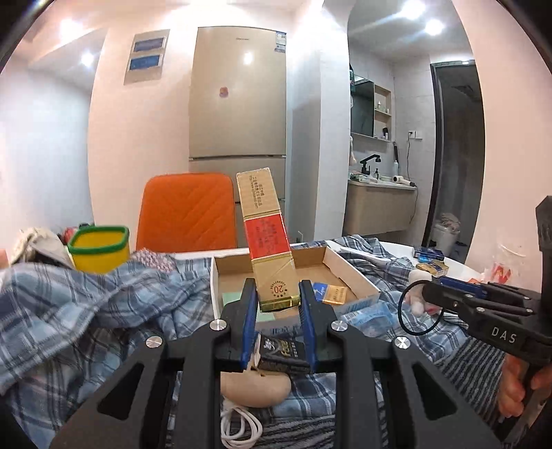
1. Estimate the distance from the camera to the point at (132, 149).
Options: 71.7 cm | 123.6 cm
123.6 cm
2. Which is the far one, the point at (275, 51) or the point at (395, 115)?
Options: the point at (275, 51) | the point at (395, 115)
the point at (395, 115)
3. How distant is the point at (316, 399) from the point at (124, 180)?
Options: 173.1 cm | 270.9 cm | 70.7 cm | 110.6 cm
173.1 cm
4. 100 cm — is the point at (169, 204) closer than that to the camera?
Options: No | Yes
Yes
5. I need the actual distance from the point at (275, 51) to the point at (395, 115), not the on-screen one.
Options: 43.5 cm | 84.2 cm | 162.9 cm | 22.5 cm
162.9 cm
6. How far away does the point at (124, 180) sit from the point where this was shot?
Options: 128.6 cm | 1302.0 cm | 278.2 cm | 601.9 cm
128.6 cm
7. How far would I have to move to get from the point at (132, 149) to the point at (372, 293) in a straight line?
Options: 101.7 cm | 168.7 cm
168.7 cm
